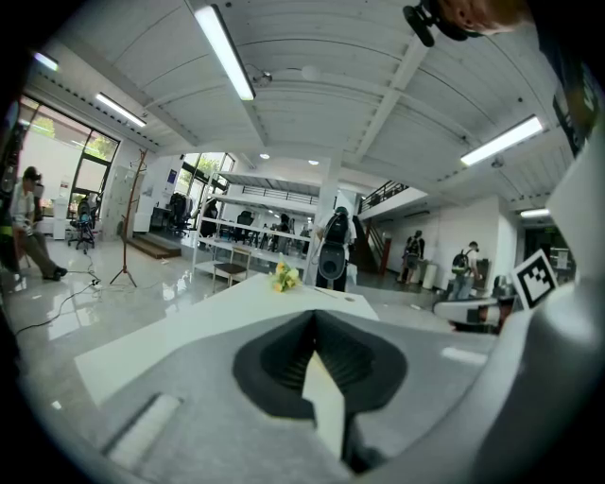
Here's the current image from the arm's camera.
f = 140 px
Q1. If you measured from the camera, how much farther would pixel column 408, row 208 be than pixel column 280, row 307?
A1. 3.75 metres.

